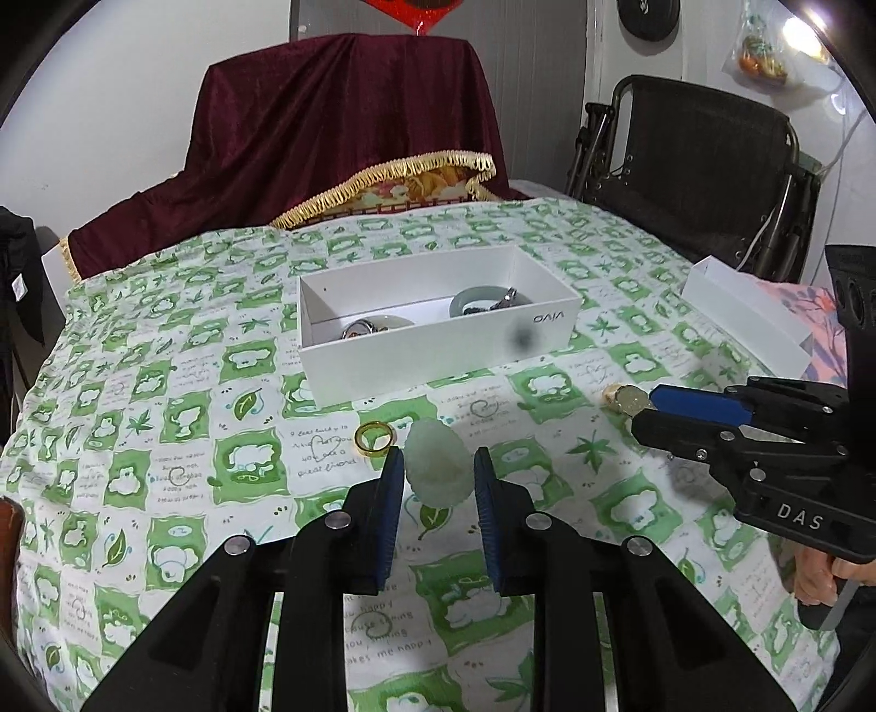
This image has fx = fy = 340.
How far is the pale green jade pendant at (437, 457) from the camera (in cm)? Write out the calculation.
True size: about 3.7 cm
Endpoints: (433, 418), (444, 509)
Size in the image = sqrt((444 - 433)^2 + (509 - 418)^2) = 92 px
Depth = focal length * true size / size in the image = 340 * 3.7 / 92 = 13.7 cm
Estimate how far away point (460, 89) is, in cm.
37.2
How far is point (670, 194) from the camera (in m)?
0.549
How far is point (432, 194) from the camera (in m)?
0.497
